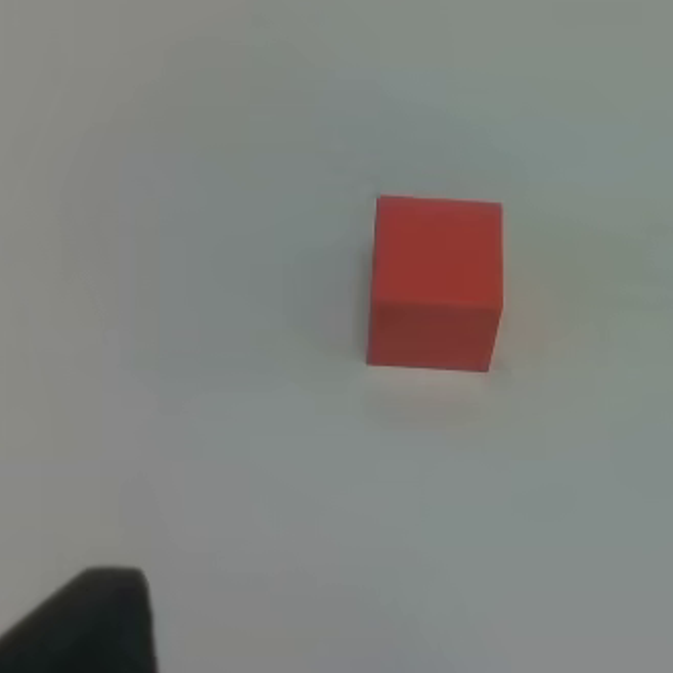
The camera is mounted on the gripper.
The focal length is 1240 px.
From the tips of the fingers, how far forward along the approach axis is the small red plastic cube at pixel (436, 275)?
245 millimeters
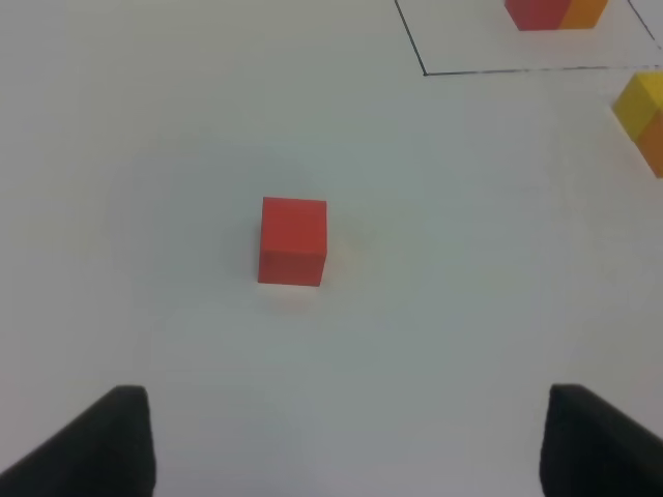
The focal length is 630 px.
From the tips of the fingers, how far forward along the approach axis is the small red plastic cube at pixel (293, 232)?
248 millimeters
